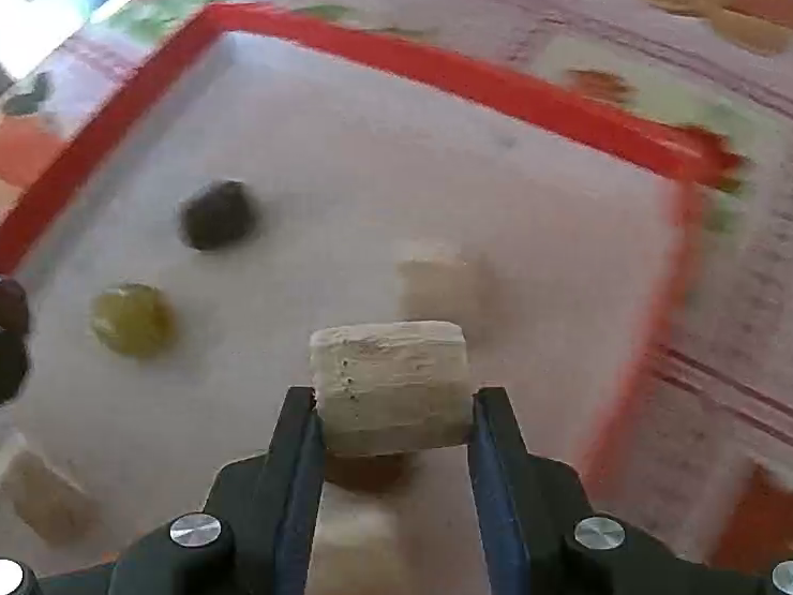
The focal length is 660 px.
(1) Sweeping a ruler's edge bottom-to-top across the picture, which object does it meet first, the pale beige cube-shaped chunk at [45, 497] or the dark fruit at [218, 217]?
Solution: the pale beige cube-shaped chunk
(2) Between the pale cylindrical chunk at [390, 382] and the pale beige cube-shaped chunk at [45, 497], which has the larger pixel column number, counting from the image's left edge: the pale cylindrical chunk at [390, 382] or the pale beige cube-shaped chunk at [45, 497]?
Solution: the pale cylindrical chunk
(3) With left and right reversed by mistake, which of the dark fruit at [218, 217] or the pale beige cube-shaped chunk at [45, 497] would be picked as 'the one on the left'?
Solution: the dark fruit
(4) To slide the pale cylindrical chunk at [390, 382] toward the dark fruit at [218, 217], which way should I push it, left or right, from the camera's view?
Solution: left
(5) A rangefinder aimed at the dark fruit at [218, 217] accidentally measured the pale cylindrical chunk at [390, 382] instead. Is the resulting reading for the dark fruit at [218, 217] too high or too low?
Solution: too low
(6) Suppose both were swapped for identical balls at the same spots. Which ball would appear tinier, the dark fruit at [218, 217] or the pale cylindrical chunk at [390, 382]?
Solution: the dark fruit
